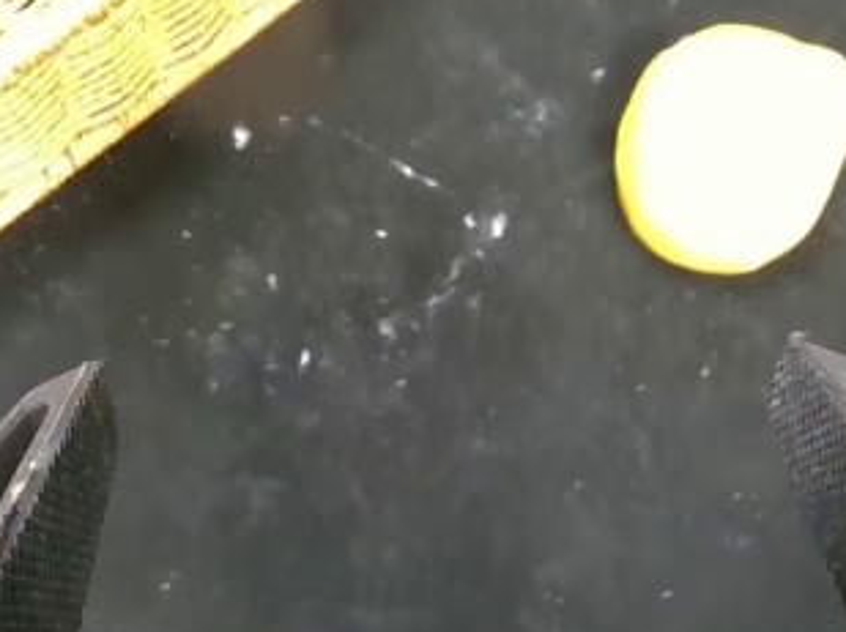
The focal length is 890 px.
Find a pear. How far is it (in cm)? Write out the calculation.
Pixel: (737, 149)
Edges: (677, 266), (780, 34)
Size in the image = √((780 - 677)² + (266 - 34)²) = 254 px
True size ≈ 7.5 cm
Distance from the camera = focal length × true size / size in the image = 890 × 7.5 / 254 = 26.3 cm
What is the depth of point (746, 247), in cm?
26.8
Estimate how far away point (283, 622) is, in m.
0.267
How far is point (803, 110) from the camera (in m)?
0.257
